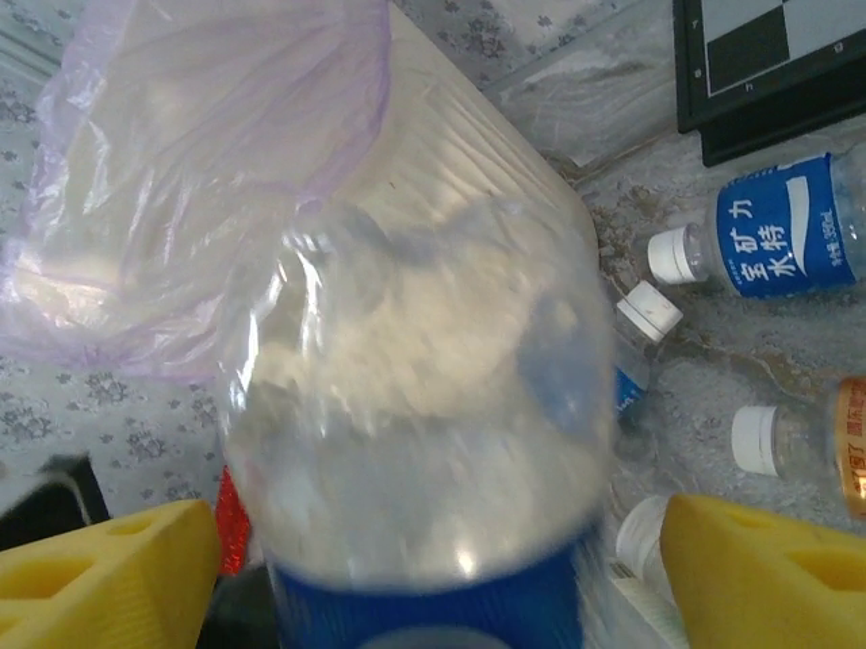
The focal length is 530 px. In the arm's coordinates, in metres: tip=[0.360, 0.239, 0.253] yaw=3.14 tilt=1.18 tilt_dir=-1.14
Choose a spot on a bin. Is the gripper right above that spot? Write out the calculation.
Bin: at (203, 176)
Where the gripper would land: (821, 590)
Offset right in the image: about -0.088 m
Offset up in the image: about 0.133 m
Image right, in the arm's axes = (cos(yaw), sin(yaw)) = (cos(3.14), sin(3.14)) = (-1.000, 0.002)
Image up, in the arm's axes = (-sin(yaw), cos(yaw)) = (-0.002, -1.000)
Move = offset right * image right + offset up * image up = -0.088 * (-1.000, 0.002) + 0.133 * (-0.002, -1.000) = (0.088, -0.133) m
New position = tip + move = (0.360, 0.239) + (0.088, -0.133) = (0.448, 0.106) m
Distance to move = sqrt(0.088^2 + (-0.133)^2) = 0.159 m
Lined up (within 0.02 m)? 0.159 >= 0.02, so no
